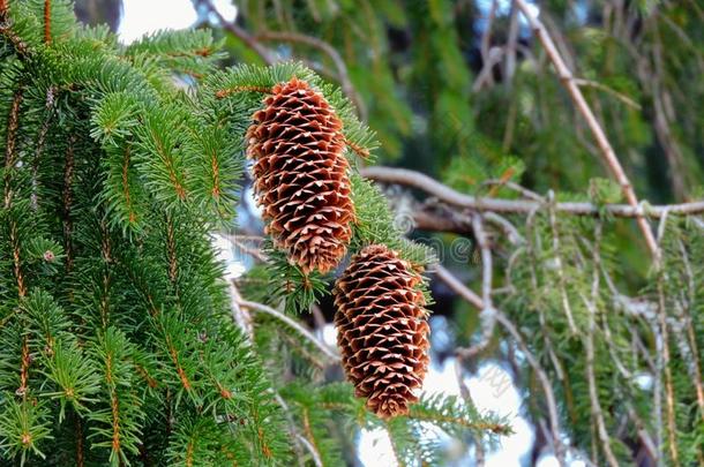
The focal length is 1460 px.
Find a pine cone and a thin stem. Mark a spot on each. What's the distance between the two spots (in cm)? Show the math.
Pine cone: pixel (302, 174), depth ≈ 84.5 cm
Thin stem: pixel (290, 324), depth ≈ 114.8 cm
Offset in the image plane ≈ 10.7 cm
Depth offset = 114.8 − 84.5 = 30.3 cm
Total distance = √(offset in the image plane² + depth offset²) = √(10.7² + 30.3²) = 32.1 cm
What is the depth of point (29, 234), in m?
0.894
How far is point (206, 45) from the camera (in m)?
1.073
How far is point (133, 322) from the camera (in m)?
0.916
